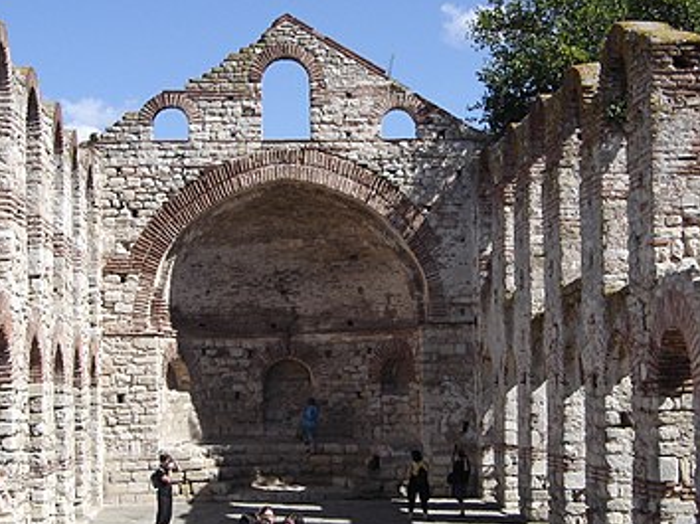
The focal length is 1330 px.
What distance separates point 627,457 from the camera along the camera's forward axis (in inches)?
609

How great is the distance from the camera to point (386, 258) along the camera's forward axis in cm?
2696

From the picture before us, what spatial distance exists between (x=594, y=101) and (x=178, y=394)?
13.2 metres

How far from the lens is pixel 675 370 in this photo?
13.7m

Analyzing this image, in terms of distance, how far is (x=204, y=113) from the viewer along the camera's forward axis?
82.6 ft

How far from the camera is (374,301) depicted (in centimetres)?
2725

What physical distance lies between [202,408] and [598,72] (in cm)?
1314

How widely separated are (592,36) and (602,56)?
9.93 metres

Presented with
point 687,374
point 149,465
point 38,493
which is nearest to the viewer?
point 687,374

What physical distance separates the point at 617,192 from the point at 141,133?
11610 mm

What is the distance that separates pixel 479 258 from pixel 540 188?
413 centimetres

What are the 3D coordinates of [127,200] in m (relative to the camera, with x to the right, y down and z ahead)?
(-4.12, -1.13, 24.83)

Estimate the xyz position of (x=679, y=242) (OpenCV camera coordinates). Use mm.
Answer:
(3416, -206, 13732)

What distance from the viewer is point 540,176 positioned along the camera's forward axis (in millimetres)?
20735

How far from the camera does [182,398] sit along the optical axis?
2674 cm

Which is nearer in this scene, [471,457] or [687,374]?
[687,374]

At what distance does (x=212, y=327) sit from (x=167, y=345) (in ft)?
6.04

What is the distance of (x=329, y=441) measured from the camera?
89.2 feet

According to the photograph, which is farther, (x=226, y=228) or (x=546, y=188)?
(x=226, y=228)

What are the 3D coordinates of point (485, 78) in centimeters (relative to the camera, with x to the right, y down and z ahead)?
(277, -376, 2720)

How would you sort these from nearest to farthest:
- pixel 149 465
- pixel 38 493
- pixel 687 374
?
pixel 687 374 → pixel 38 493 → pixel 149 465

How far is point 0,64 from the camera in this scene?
1567cm

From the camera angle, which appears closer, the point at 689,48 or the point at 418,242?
the point at 689,48
